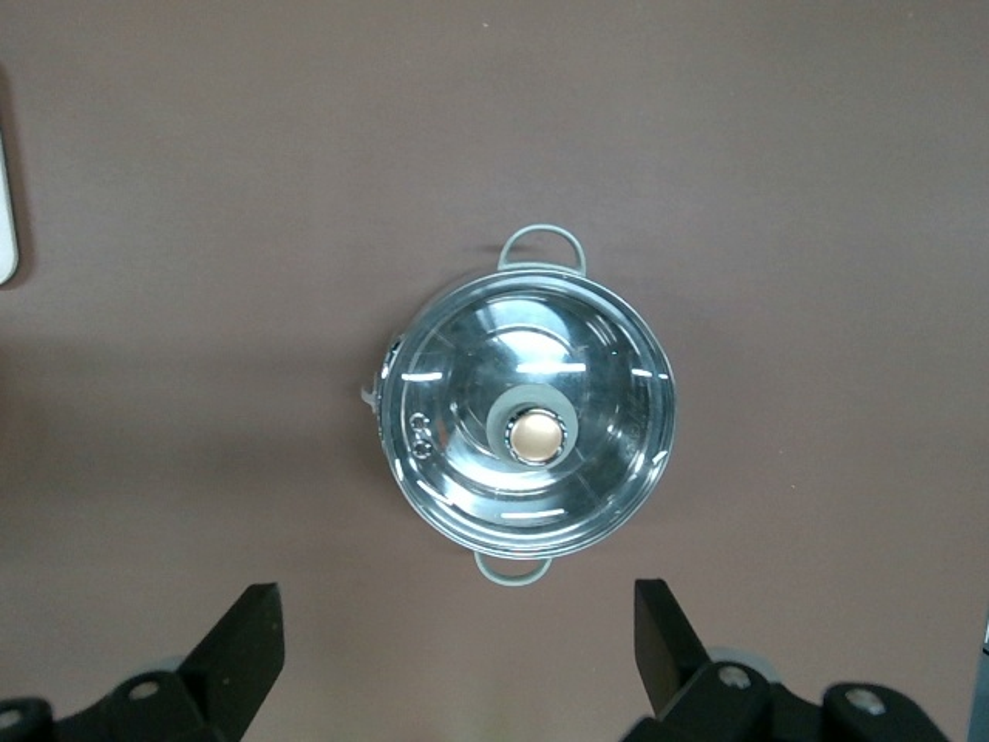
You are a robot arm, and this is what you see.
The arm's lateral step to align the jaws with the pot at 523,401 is 3.2 cm right.
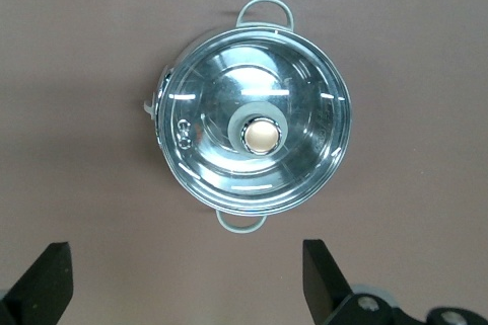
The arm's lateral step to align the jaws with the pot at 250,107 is 5.6 cm right.
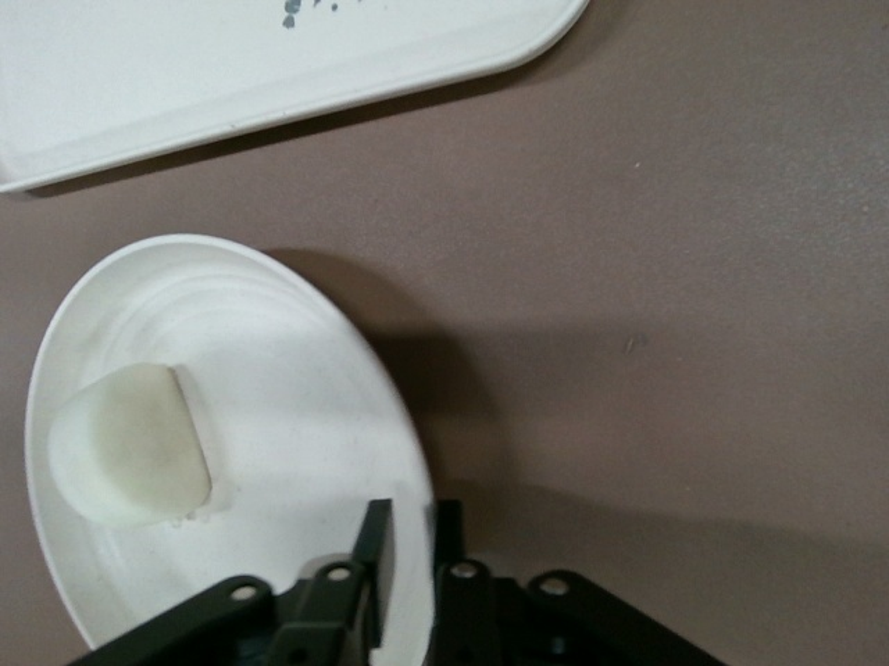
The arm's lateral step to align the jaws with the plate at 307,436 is 3.6 cm left.
